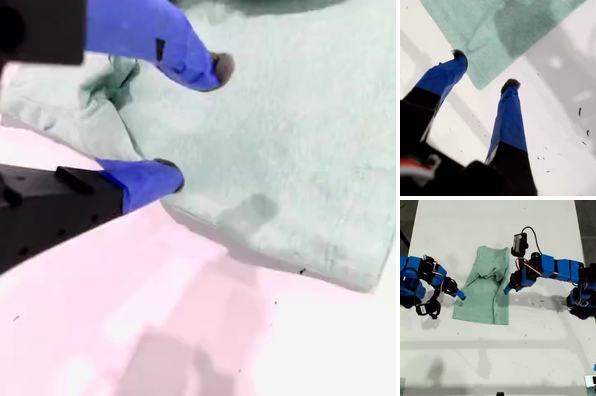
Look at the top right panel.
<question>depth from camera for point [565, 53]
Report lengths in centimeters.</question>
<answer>19.9 centimeters</answer>
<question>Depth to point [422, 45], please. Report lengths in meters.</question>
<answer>0.295 meters</answer>
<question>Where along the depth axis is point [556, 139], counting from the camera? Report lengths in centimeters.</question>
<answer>26.0 centimeters</answer>
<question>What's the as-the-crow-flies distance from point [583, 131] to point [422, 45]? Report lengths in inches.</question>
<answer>9.8 inches</answer>
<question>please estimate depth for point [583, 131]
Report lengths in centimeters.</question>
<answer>23.5 centimeters</answer>
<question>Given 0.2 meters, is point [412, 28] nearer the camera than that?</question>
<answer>No</answer>
